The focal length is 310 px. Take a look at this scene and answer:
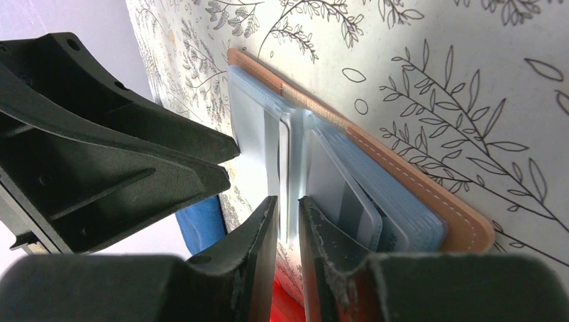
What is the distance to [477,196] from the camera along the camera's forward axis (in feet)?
0.269

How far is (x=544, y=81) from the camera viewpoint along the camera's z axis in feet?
0.201

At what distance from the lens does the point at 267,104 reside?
5.57 inches

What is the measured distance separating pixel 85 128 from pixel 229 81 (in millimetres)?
76

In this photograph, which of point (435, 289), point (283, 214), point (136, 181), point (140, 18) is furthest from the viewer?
point (140, 18)

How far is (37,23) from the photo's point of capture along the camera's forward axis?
1.436 ft

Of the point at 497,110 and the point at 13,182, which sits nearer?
the point at 497,110

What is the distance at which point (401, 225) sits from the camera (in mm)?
91

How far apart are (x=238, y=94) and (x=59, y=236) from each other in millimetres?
109

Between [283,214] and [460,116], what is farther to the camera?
[283,214]

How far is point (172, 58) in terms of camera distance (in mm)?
322

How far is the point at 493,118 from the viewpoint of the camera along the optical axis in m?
0.072

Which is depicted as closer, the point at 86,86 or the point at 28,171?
the point at 28,171

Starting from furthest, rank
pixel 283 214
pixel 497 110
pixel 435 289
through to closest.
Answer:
1. pixel 283 214
2. pixel 497 110
3. pixel 435 289

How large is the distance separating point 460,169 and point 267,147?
0.092 meters

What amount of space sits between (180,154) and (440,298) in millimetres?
136

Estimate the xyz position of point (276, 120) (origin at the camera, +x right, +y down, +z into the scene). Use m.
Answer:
(-0.004, -0.018, 0.138)

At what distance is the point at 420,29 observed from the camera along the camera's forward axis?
80 mm

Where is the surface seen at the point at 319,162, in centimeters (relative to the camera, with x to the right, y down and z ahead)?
(1.4, 0.0, 12.6)

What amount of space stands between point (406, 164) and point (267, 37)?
9.0 centimetres

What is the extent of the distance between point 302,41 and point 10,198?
0.461ft

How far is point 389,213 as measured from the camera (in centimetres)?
9.4

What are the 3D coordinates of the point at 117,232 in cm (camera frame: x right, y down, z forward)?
(-8.2, 3.5, 15.1)
